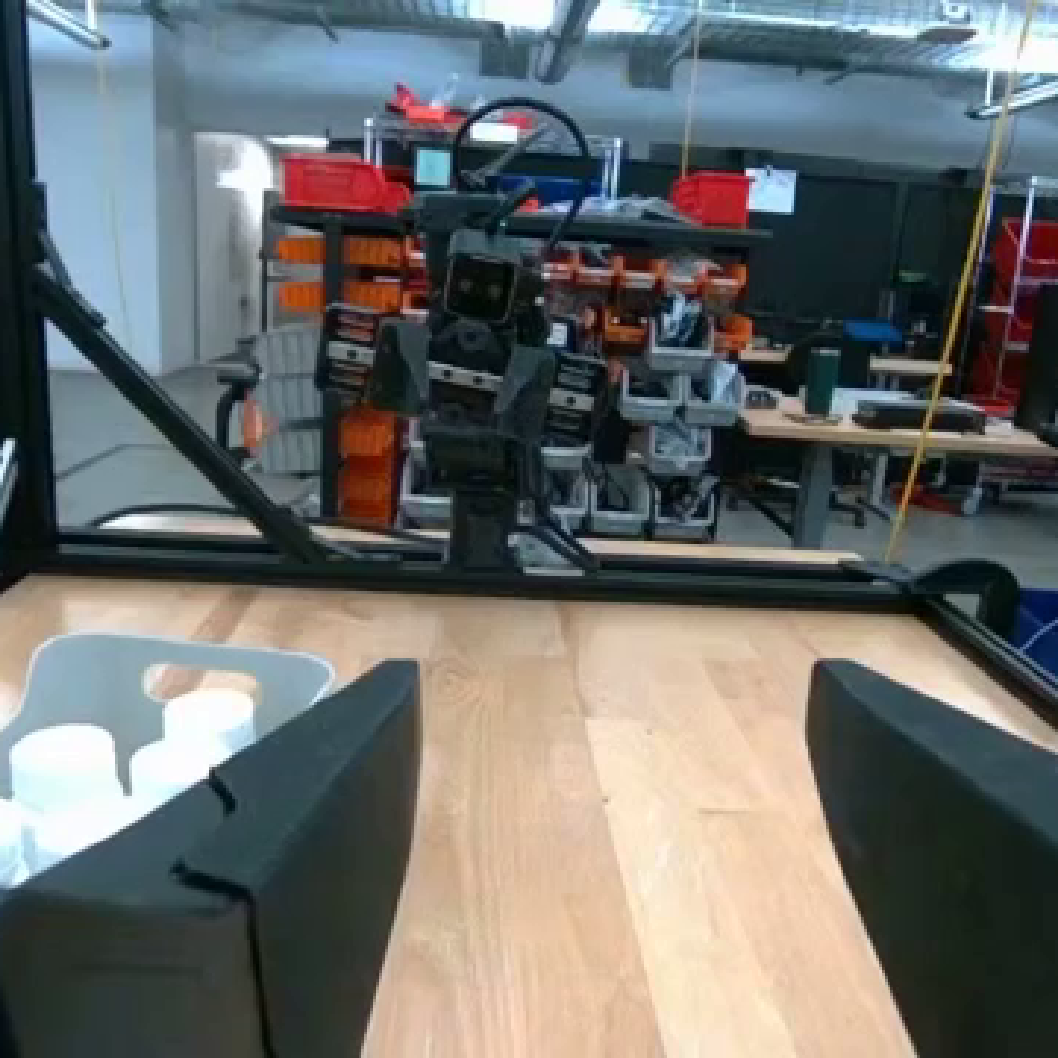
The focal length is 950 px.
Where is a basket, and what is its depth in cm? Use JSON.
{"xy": [712, 192], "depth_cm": 230.3}
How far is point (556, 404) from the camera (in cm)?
61.8
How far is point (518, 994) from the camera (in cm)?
34.8
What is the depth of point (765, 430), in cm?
239.6
